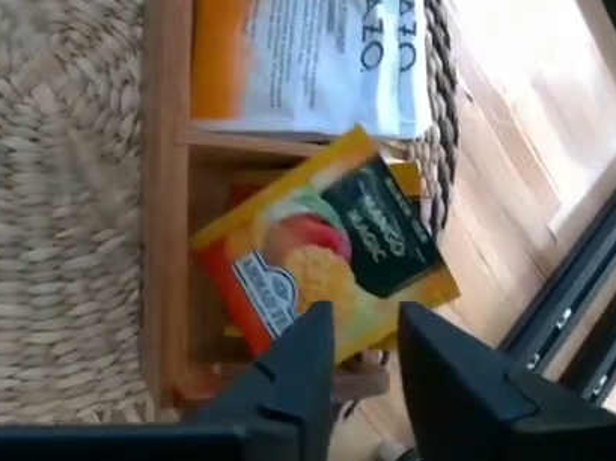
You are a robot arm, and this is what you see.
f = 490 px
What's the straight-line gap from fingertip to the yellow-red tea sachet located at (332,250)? 5.1 centimeters
